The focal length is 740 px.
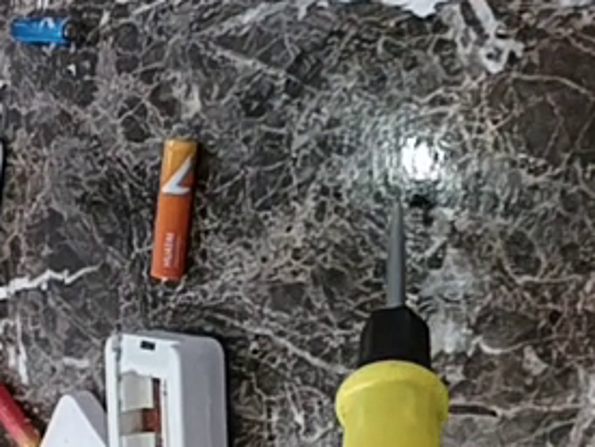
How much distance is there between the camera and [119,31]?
0.259 metres

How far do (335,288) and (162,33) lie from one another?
109mm

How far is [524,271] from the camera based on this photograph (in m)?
0.162

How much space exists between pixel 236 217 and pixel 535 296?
9.4 centimetres

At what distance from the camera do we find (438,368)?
176mm

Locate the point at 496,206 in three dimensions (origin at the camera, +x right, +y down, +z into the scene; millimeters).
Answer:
(46, -4, 167)

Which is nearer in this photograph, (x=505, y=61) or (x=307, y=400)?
(x=505, y=61)

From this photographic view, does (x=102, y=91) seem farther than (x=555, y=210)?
Yes

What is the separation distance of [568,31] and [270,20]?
0.091 meters

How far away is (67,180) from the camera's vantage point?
10.79 inches

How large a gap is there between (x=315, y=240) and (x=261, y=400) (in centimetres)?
5.0

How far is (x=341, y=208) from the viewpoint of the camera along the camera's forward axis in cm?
19.4

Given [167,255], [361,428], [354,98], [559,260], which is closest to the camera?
[361,428]

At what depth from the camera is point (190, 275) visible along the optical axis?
9.04 inches

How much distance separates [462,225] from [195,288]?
92mm

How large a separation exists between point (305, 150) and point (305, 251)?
0.028m

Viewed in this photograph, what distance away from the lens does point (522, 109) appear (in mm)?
163

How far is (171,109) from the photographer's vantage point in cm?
23.8

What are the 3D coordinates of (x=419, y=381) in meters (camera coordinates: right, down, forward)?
(0.019, 0.025, 0.115)

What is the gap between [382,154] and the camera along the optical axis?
187 millimetres

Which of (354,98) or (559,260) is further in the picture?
(354,98)

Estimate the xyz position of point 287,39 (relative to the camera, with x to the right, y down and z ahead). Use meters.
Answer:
(-0.003, -0.052, 0.208)

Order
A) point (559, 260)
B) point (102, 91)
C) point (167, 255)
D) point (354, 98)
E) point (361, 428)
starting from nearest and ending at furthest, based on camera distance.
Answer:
point (361, 428) → point (559, 260) → point (354, 98) → point (167, 255) → point (102, 91)
